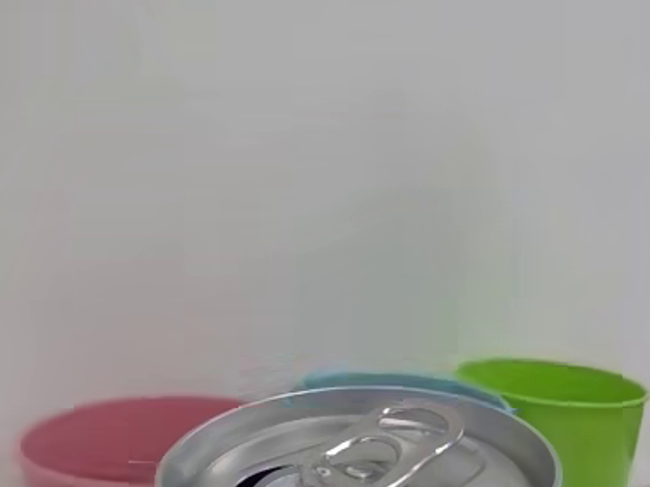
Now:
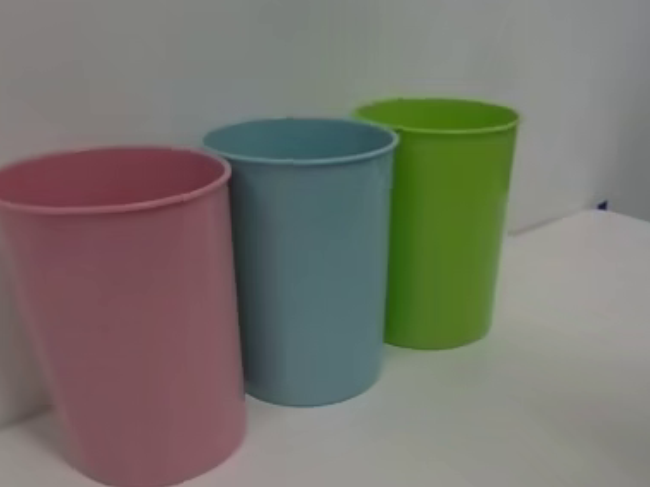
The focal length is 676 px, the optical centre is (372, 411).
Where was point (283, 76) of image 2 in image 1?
[385, 329]
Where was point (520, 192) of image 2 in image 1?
hidden
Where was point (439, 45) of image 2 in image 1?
[550, 306]
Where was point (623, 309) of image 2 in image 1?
out of view
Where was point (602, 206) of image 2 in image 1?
out of view
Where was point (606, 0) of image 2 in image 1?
out of view
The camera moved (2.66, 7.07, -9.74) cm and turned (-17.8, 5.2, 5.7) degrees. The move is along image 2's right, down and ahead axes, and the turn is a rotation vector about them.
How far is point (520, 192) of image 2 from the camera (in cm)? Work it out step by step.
In image 1: hidden, so can't triangulate
Depth by eye ~ 98.7 cm
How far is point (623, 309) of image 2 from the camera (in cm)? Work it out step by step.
In image 1: out of view, so can't triangulate
Depth by eye ~ 81.8 cm
